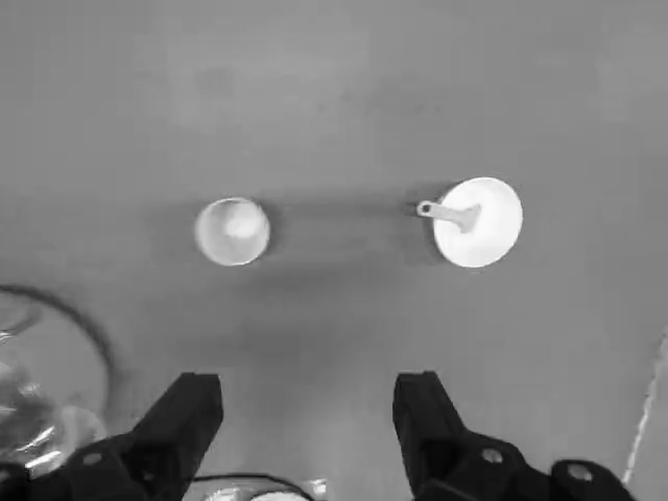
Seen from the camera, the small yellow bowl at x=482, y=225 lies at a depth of 56.5 cm.
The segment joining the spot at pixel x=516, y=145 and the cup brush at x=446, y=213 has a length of 14.6 cm.
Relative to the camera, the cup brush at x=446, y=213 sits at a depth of 50.8 cm.
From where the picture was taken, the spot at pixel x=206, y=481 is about 64.2 cm away.
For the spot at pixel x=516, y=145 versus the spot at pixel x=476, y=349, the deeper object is the spot at pixel x=476, y=349.
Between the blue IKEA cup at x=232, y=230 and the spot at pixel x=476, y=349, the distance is 41.1 cm.
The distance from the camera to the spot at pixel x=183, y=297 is 54.6 cm.
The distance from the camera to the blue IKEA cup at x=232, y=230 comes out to 52.1 cm.
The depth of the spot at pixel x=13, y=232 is 49.5 cm.
